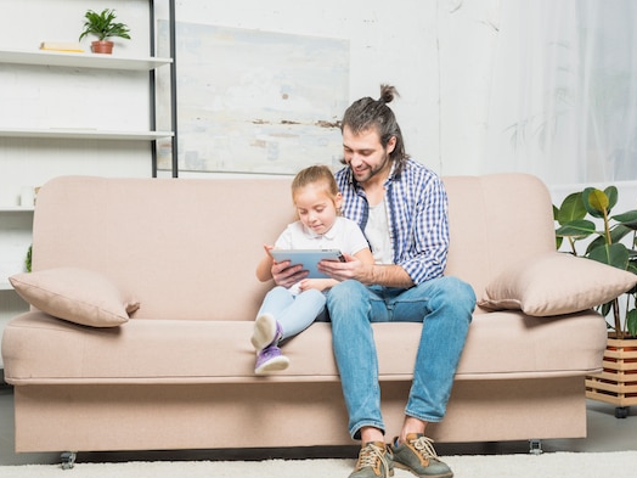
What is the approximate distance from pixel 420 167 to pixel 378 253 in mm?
309

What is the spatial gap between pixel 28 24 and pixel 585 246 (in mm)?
2892

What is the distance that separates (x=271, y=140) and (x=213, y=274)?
212 cm

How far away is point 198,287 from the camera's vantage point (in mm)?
2952

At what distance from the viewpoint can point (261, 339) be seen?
7.62 ft

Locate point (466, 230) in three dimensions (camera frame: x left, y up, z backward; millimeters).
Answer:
(-494, 28, -3050)

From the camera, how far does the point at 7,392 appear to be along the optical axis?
4.08 meters

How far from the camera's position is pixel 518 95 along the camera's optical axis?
5065mm

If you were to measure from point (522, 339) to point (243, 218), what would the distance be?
1020 millimetres

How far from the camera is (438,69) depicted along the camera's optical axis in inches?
218

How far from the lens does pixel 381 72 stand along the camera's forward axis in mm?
5375

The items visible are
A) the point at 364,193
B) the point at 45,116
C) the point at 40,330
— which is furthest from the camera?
the point at 45,116

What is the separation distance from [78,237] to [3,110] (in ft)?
5.43

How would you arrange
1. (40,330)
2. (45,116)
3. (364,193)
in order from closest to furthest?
(40,330), (364,193), (45,116)

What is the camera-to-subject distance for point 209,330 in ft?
8.15

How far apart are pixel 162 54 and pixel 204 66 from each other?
255mm

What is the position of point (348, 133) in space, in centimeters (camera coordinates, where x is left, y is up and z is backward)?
(-9, 33, -281)

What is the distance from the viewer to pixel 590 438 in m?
3.00

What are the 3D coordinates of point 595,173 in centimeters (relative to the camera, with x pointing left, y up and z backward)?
(-134, 32, -442)

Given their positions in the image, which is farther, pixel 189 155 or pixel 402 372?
pixel 189 155

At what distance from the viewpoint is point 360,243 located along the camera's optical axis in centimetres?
273

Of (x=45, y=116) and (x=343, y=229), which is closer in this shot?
(x=343, y=229)

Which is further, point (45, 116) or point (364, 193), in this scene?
point (45, 116)
